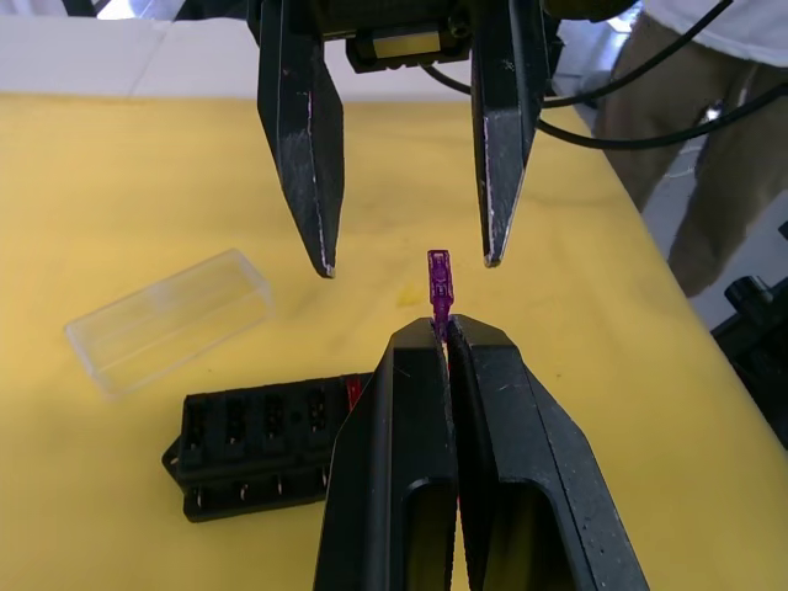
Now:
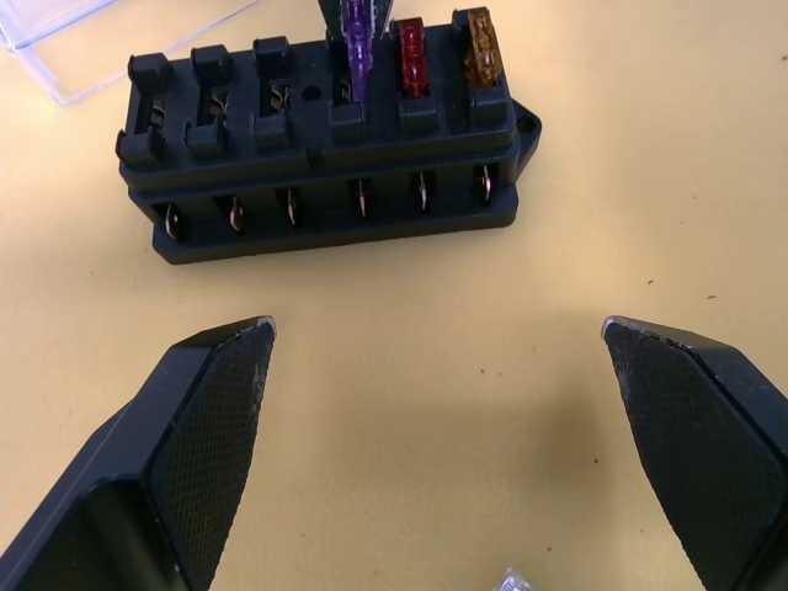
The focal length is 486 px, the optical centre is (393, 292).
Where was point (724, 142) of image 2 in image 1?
hidden
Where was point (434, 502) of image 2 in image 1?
out of view
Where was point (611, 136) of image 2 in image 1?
hidden
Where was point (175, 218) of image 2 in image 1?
[205, 494]
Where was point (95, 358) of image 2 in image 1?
out of view
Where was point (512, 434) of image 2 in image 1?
out of view
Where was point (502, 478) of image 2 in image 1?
out of view
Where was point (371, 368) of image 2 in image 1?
out of view
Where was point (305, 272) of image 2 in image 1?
[284, 523]
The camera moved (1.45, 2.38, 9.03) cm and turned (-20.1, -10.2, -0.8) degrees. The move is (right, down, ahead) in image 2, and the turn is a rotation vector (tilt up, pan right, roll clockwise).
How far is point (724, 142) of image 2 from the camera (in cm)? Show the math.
Match in image 1: hidden, so can't triangulate
Depth by eye: about 12.4 cm
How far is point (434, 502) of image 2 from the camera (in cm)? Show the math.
Match in image 1: out of view, so can't triangulate
Depth by eye: about 9.8 cm
